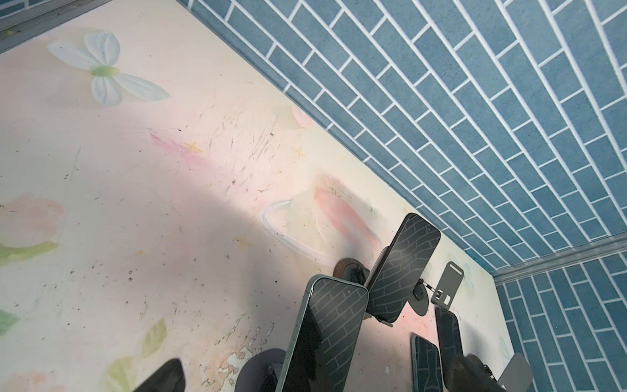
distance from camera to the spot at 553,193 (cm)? 66.7 cm.
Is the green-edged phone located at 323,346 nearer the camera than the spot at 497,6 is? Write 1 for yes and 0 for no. 1
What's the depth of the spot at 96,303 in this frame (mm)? 228 mm.
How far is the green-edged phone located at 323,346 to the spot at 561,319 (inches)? 35.0 in.
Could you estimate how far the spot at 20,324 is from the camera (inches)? 7.7 in.
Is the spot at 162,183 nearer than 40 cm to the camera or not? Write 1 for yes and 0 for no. 1
